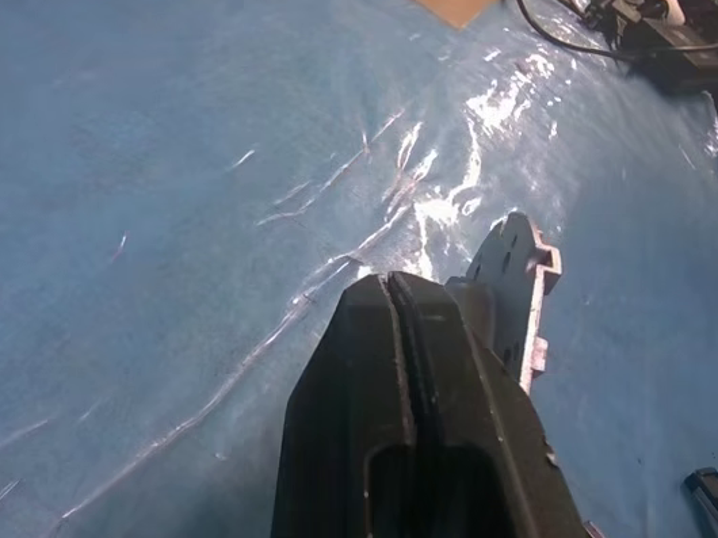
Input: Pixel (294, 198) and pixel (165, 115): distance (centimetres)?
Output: 7.3 centimetres
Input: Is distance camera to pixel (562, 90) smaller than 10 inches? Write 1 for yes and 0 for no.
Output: 0
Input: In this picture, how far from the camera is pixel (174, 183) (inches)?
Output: 8.9 inches
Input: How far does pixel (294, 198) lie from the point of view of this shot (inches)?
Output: 10.0 inches
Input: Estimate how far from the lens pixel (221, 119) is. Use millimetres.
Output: 266 millimetres
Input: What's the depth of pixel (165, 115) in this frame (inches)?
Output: 9.8 inches
